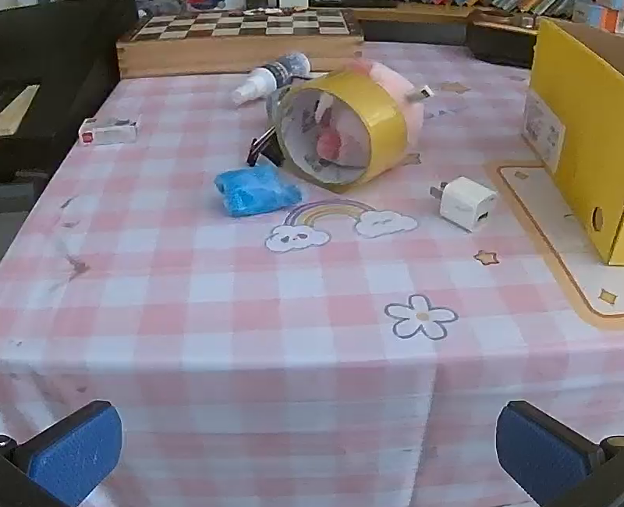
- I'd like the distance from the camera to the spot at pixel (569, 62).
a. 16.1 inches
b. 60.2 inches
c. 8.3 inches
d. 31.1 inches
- a. 16.1 inches
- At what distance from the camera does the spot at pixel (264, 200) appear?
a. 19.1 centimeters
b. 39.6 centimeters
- b. 39.6 centimeters
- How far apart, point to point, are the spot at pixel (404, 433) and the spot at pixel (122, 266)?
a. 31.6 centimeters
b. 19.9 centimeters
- b. 19.9 centimeters
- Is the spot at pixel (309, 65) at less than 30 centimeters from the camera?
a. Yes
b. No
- b. No
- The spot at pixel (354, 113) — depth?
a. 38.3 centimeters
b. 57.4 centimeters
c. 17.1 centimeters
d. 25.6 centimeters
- a. 38.3 centimeters
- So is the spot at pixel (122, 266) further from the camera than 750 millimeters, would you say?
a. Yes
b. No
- b. No
